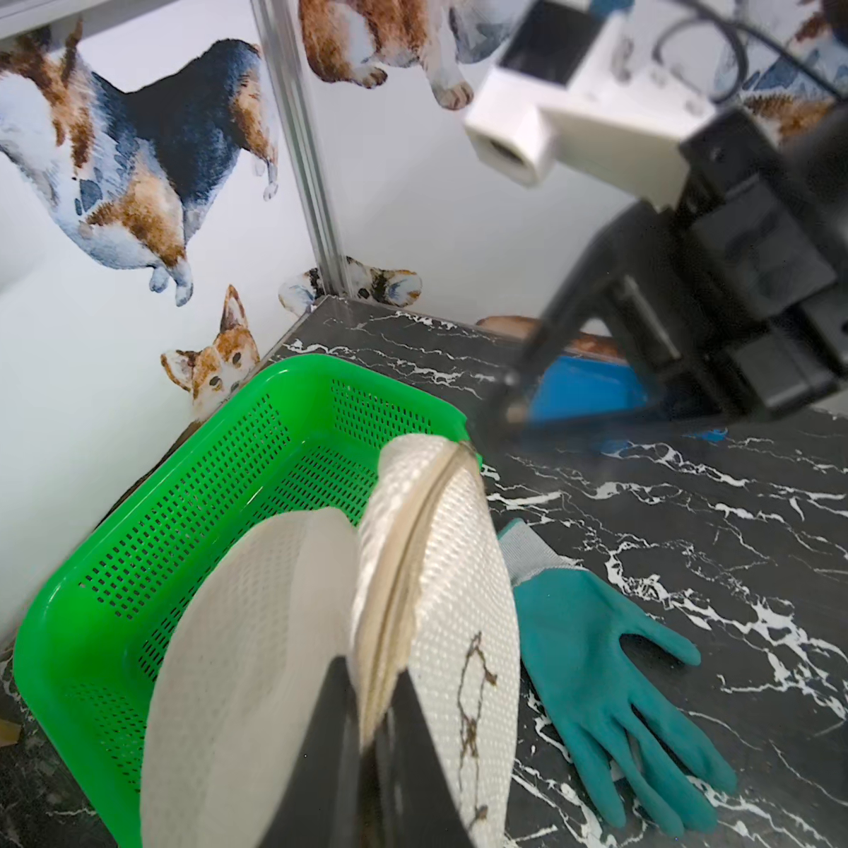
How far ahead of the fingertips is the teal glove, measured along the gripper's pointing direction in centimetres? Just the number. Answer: 22.2
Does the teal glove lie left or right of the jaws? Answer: right
